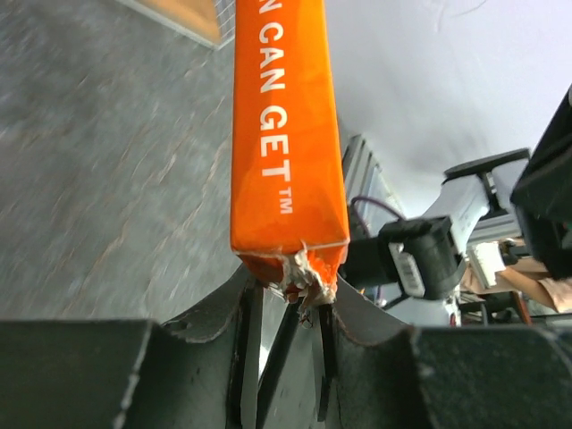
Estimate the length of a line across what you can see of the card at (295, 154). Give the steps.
Real span: about 2.4 cm
Endpoints: (231, 154), (340, 154)
Span in the image = 340 - 231 = 109 px
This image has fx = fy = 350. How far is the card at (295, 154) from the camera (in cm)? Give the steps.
Depth = focal length * real span / span in the image = 350 * 2.4 / 109 = 7.7 cm
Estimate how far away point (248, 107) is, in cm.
8.0
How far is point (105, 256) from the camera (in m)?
0.220
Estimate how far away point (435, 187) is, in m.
0.706
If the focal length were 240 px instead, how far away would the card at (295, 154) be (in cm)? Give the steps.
Depth = focal length * real span / span in the image = 240 * 2.4 / 109 = 5.3 cm
